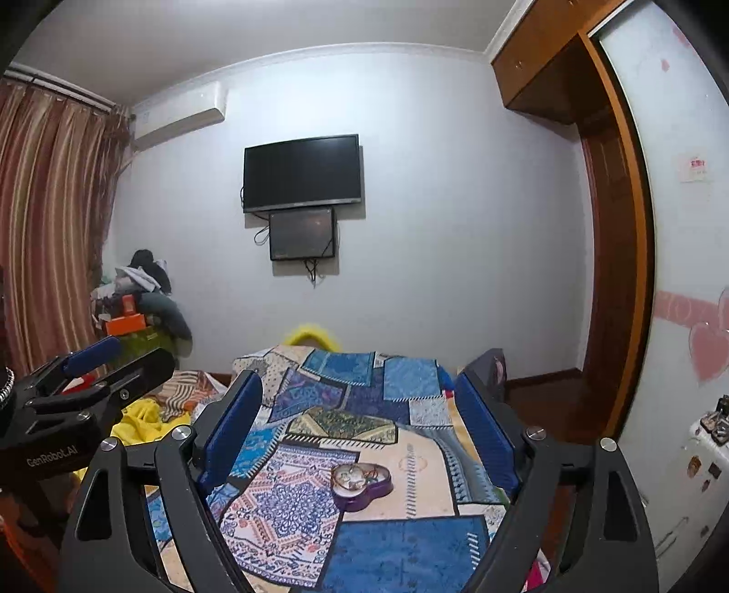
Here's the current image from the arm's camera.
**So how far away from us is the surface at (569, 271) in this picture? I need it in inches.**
about 63.6 inches

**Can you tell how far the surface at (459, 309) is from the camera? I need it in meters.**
about 1.692 meters

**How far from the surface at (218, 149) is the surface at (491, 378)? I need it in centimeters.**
about 230.2 centimeters

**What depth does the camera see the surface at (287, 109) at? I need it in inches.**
about 60.4 inches

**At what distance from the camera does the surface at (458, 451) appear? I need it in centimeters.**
about 53.2 centimeters

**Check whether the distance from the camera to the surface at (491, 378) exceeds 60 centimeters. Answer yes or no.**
yes

